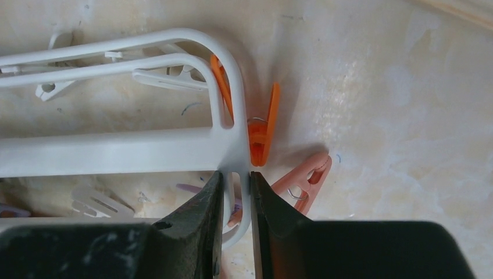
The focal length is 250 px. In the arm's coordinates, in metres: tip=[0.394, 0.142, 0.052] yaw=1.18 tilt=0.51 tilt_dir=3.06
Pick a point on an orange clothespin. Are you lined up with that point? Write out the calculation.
Orange clothespin: at (261, 127)
Going straight down, the gripper lands at: (239, 175)
Error right in the image ≈ 0.008 m
Error up in the image ≈ 0.022 m
Image right, in the arm's axes = (cos(yaw), sin(yaw)) = (cos(1.18), sin(1.18)) = (0.381, 0.925)
Image up, in the arm's axes = (-sin(yaw), cos(yaw)) = (-0.925, 0.381)
Move = error right * image right + error up * image up = 0.008 * (0.381, 0.925) + 0.022 * (-0.925, 0.381) = (-0.017, 0.016) m
Goal = tip + move = (0.394, 0.142) + (-0.017, 0.016) = (0.377, 0.158) m
Length of the move = sqrt((-0.017)^2 + 0.016^2) = 0.023 m
Lined up (within 0.02 m)? 0.023 >= 0.02, so no
